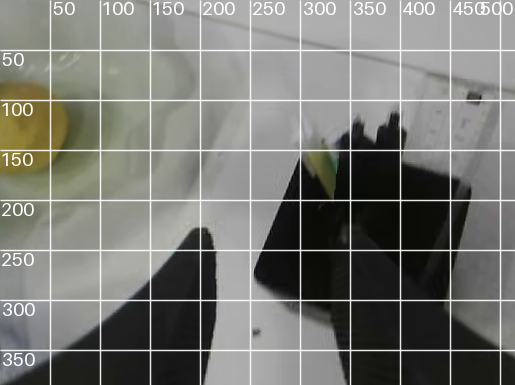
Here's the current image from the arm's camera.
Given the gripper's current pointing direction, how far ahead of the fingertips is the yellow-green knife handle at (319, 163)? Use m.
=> 0.086
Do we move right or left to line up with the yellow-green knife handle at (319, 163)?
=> right
